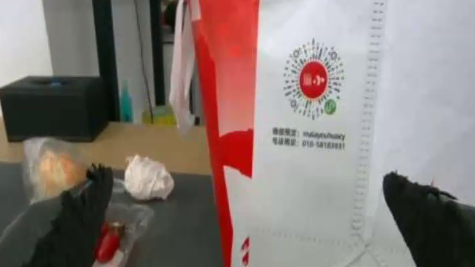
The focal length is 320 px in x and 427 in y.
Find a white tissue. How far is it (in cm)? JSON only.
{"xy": [147, 177], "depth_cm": 54.4}
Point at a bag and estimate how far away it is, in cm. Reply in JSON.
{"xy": [359, 60], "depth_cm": 25.1}
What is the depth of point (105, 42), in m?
0.95
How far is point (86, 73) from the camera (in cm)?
102.3
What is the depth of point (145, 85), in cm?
154.2
